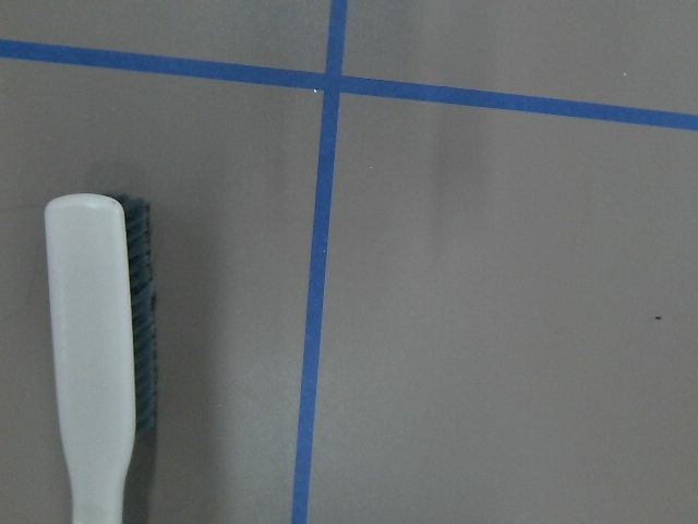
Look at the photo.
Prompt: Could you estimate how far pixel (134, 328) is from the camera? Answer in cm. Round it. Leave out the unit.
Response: 29

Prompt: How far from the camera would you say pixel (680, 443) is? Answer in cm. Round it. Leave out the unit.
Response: 35

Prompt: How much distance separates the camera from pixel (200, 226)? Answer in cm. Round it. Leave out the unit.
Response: 31

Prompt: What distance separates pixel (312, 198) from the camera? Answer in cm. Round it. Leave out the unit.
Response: 31

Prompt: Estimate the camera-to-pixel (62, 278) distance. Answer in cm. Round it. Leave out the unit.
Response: 25

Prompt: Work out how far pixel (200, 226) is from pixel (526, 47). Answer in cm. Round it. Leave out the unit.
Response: 23

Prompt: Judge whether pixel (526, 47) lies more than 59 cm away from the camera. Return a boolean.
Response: False

